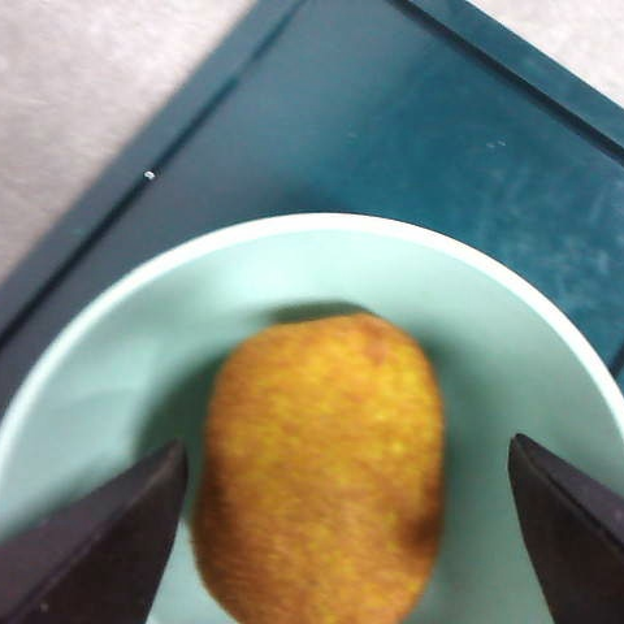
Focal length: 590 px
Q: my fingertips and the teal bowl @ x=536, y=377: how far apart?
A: 0.041 meters
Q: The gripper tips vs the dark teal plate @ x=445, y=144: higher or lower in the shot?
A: lower
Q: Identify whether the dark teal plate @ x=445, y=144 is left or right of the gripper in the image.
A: right
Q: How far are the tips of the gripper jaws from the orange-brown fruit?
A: 0.011 meters
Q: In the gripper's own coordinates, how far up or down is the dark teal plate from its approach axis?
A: 0.056 meters up
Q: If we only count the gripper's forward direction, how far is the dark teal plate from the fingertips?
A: 0.084 meters
